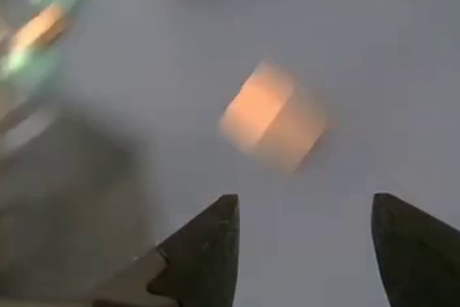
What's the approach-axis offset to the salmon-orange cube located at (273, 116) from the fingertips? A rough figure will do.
About 0.12 metres, forward only.
